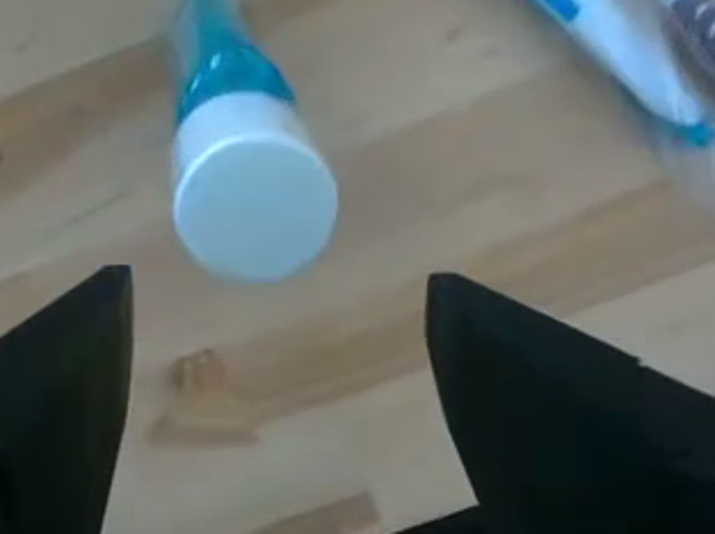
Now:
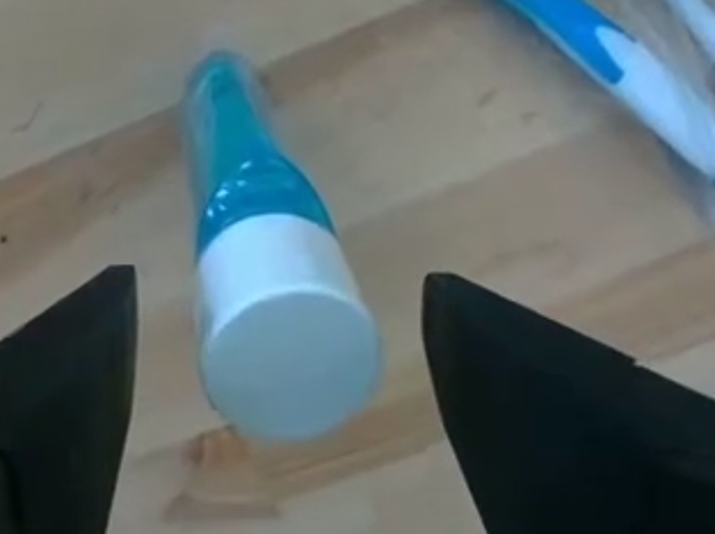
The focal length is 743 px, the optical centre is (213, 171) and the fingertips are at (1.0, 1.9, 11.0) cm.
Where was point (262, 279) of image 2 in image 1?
[227, 134]
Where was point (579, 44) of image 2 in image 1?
out of view
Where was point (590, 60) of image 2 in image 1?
out of view
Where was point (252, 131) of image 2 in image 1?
[226, 25]
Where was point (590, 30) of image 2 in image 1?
out of view
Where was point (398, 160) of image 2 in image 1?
[373, 93]
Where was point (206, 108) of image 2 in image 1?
[189, 23]
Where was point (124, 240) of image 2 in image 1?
[113, 159]
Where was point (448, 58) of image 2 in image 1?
out of view
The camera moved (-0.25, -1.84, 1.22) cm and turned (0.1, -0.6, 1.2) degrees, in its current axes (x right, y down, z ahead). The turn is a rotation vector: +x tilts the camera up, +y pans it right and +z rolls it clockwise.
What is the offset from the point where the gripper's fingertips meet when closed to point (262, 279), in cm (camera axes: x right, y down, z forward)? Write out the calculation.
Same point in image 1: (227, 134)
Lens distortion: small
Without the rotation = (227, 134) rotated by (-0.1, 0.6, -1.2) degrees = (234, 135)
Shift in y = 135 - 279 = -144 px
Pixels from centre = 135 - 171 = -36 px
Depth = (focal length · move down - pixels from centre · move ahead) / shift = (743 · (-1.84) - (-36) · 1.22) / (-144) = (-1367.12 - (-43.92)) / (-144) = -1323.2 / (-144) = 9.2 cm
Right of the camera = (x - centre x) · depth / focal length = (262 - 213) · 9.2 / 743 = 0.6 cm
Down from the camera = (y - centre y) · depth / focal length = (279 - 171) · 9.2 / 743 = 1.3 cm
Offset = (right, down, depth) - fingertips = (0.6, 1.3, 9.2) - (1.0, 1.9, 11.0) = (-0.4, -0.6, -1.8) cm
Between the fingers? maybe
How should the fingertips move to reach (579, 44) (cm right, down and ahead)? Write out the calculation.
Same point in image 1: out of view, so can't triangulate
Estimated depth ≈ 16.0 cm
Right of the camera = (x - centre x) · depth / focal length = (579 - 213) · 16.0 / 743 = 7.9 cm
Down from the camera = (y - centre y) · depth / focal length = (44 - 171) · 16.0 / 743 = -2.7 cm
Offset = (right, down, depth) - fingertips = (7.9, -2.7, 16.0) - (1.0, 1.9, 11.0) = (6.9, -4.6, 5.0) cm
Between the fingers? no
